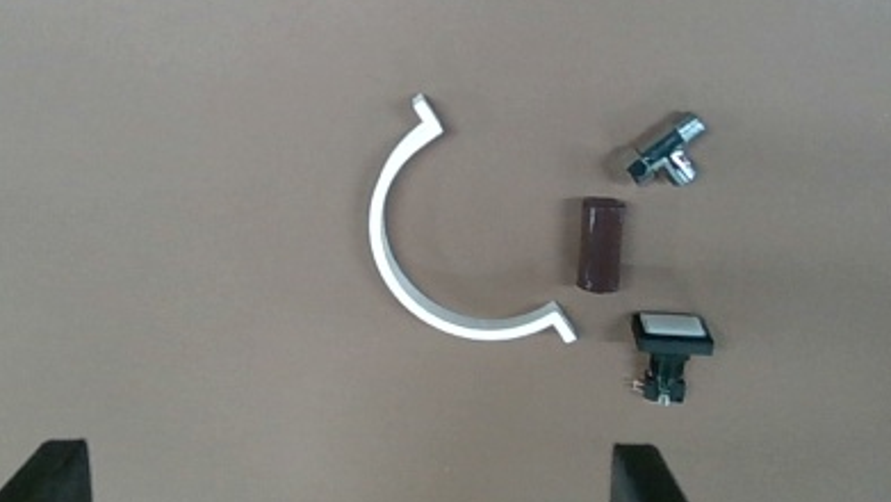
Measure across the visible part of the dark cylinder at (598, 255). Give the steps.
True size ≈ 6.4 cm
Edges: (596, 290), (604, 197)
Size in pixels = sqrt((604 - 596)^2 + (290 - 197)^2) = 93 px
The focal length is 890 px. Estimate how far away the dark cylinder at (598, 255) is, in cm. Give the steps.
Distance = focal length * true size / size in pixels = 890 * 6.4 / 93 = 61.2 cm
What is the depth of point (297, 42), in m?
0.611
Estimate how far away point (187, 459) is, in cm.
68.1
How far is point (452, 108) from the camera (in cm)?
61.2
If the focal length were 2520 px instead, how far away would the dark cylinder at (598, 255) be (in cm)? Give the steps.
Distance = focal length * true size / size in pixels = 2520 * 6.4 / 93 = 173.4 cm
